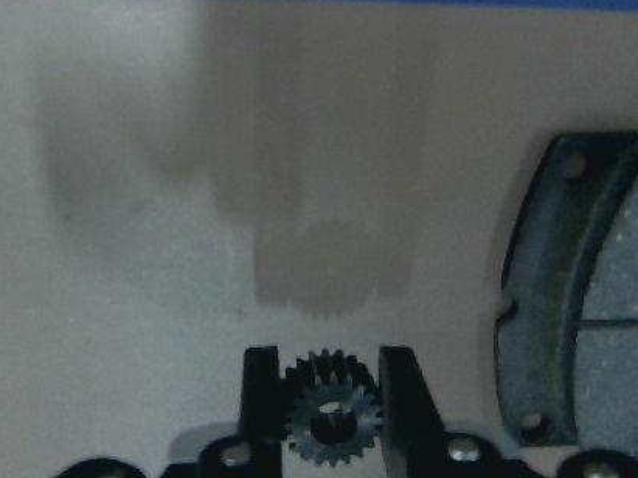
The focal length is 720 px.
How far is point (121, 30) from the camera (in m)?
0.147
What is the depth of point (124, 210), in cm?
16.2
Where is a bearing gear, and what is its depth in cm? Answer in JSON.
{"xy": [336, 418], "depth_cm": 15.2}
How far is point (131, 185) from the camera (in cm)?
16.0
